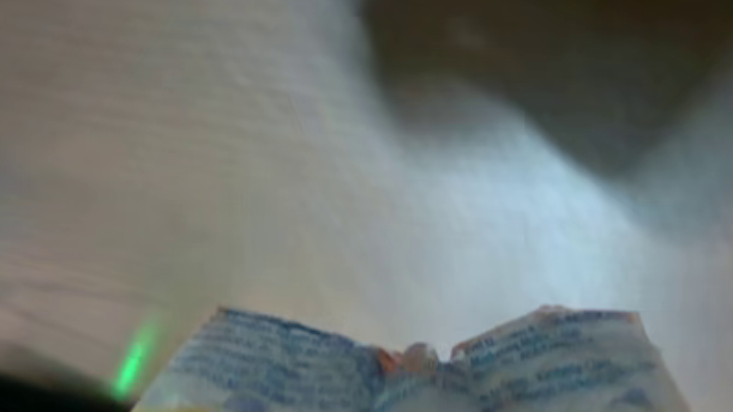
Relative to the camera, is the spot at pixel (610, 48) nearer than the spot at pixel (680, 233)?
Yes.

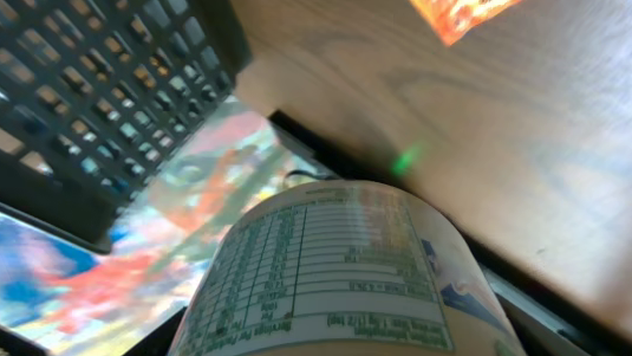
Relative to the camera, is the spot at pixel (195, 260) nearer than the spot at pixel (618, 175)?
No.

